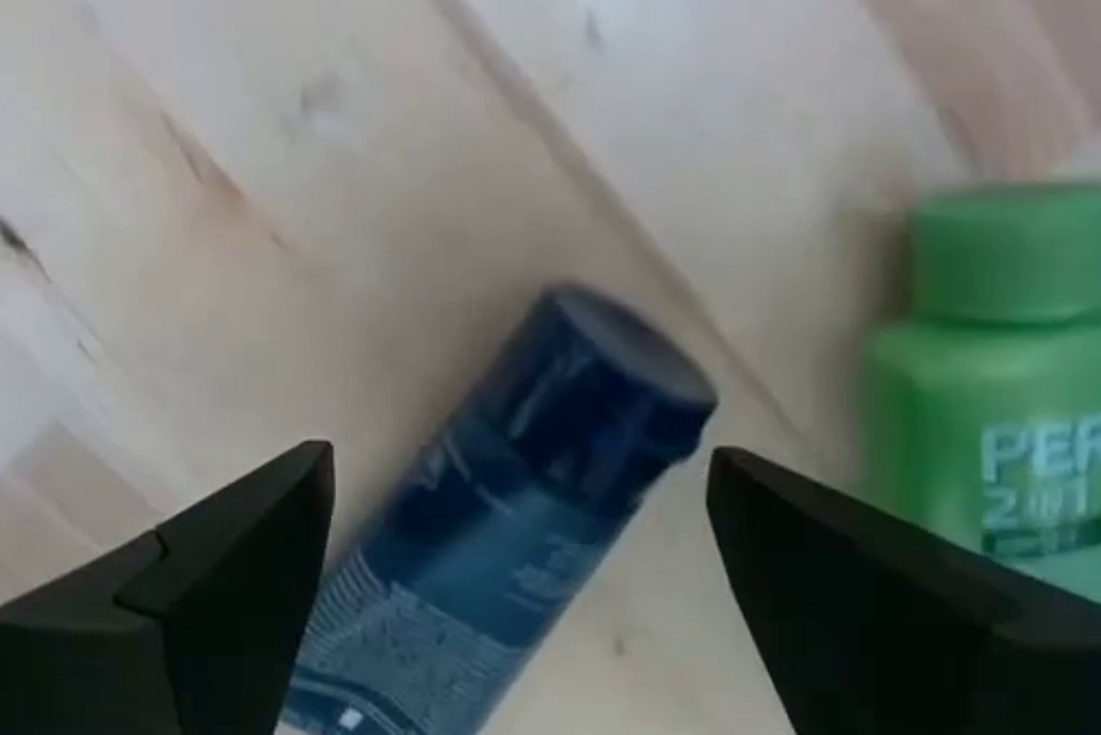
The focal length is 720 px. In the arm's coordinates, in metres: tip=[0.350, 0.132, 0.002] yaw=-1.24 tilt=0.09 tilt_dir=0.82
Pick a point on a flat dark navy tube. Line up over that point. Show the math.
Flat dark navy tube: pixel (498, 501)
Going straight down, the gripper lands at: (526, 475)
Offset right in the image ≈ -0.004 m
Offset up in the image ≈ 0.000 m
Image right, in the arm's axes = (cos(yaw), sin(yaw)) = (cos(-1.24), sin(-1.24)) = (0.325, -0.946)
Image up, in the arm's axes = (-sin(yaw), cos(yaw)) = (0.946, 0.325)
Move = offset right × image right + offset up × image up = -0.004 × (0.325, -0.946) + 0.000 × (0.946, 0.325) = (-0.001, 0.004) m
Target = tip + move = (0.350, 0.132) + (-0.001, 0.004) = (0.349, 0.136) m
Distance to move = √((-0.001)² + 0.004²) = 0.004 m
Lined up already (within 0.02 m)? 0.004 < 0.02, so yes
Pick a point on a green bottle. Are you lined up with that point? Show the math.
Green bottle: pixel (1012, 382)
Going straight down, the gripper lands at: (526, 475)
Offset right in the image ≈ 0.062 m
Offset up in the image ≈ 0.019 m
Image right, in the arm's axes = (cos(yaw), sin(yaw)) = (cos(-1.24), sin(-1.24)) = (0.325, -0.946)
Image up, in the arm's axes = (-sin(yaw), cos(yaw)) = (0.946, 0.325)
Move = offset right × image right + offset up × image up = 0.062 × (0.325, -0.946) + 0.019 × (0.946, 0.325) = (0.038, -0.052) m
Target = tip + move = (0.350, 0.132) + (0.038, -0.052) = (0.388, 0.080) m
Distance to move = √(0.038² + (-0.052)²) = 0.064 m
Lined up (within 0.02 m)? 0.064 ≥ 0.02, so no
